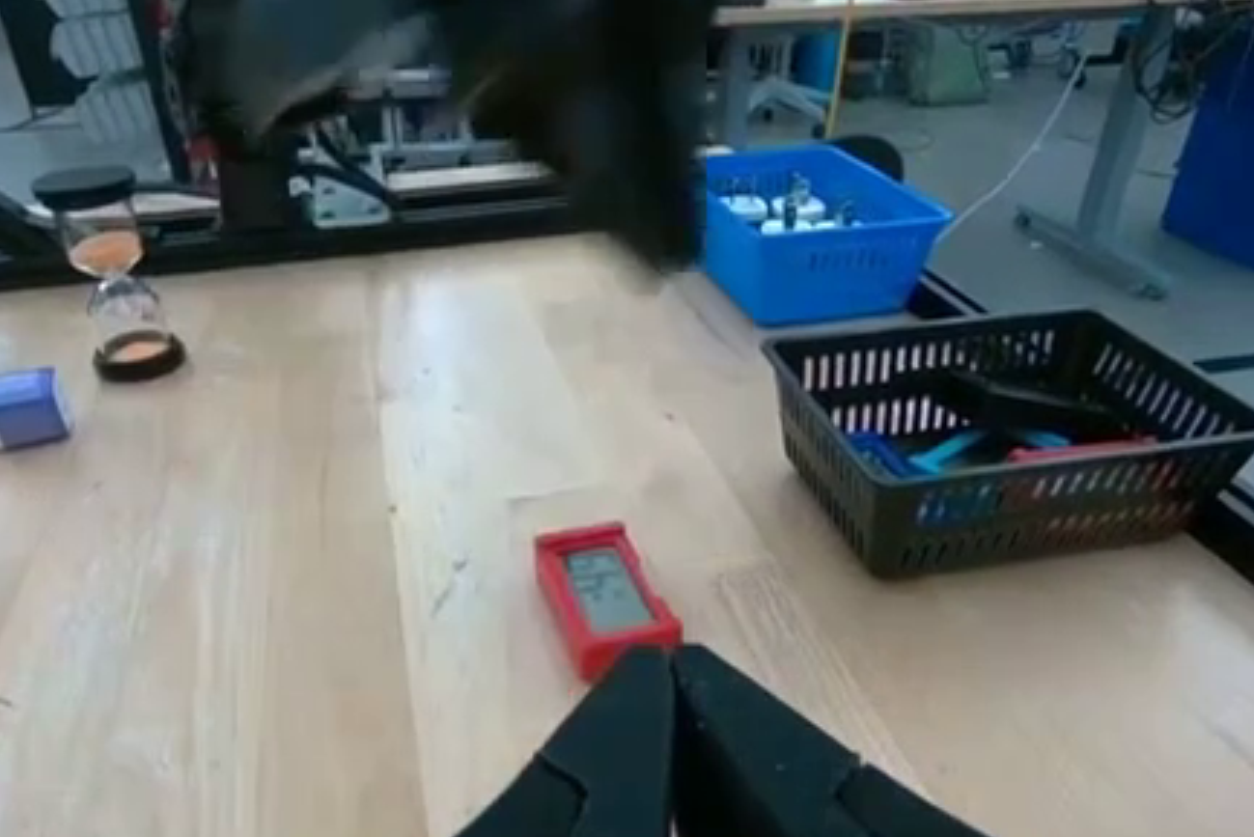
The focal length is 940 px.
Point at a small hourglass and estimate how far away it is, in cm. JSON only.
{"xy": [88, 195], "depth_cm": 43.7}
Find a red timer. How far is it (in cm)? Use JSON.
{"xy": [615, 618], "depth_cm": 32.4}
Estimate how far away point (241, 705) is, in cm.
30.1
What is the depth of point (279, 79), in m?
0.215
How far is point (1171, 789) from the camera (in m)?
0.264
